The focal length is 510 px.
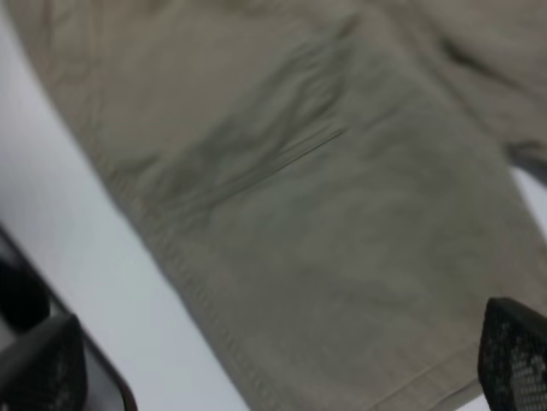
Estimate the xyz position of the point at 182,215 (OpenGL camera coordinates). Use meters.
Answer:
(-0.060, -0.004, -0.347)

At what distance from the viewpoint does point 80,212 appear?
0.35m

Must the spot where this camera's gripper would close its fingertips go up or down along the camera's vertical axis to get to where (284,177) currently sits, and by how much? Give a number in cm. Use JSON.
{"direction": "up", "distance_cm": 5.1}

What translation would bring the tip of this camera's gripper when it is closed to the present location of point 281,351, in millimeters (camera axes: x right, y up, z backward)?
(2, -60, -207)

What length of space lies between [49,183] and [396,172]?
232mm

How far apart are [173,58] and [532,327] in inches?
12.08

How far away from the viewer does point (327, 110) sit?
34.3 centimetres

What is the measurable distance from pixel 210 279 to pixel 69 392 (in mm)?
239

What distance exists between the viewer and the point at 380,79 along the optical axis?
1.146ft

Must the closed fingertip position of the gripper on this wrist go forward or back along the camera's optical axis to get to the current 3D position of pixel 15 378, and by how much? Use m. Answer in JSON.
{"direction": "back", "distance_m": 0.036}

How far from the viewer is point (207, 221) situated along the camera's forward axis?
346 mm

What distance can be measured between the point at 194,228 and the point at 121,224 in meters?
0.05

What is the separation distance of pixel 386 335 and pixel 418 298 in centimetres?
3.1

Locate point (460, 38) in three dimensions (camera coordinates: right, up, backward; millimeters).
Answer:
(131, 117, -361)

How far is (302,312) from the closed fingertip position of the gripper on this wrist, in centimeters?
20.9

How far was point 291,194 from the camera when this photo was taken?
0.34m

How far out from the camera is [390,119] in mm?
346

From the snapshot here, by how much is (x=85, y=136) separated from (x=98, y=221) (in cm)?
6.0

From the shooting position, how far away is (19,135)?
35.2 cm

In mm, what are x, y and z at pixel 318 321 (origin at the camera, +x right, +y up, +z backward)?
(30, -71, -325)

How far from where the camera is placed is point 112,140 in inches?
14.00

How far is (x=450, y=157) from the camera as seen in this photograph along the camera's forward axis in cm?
34.7
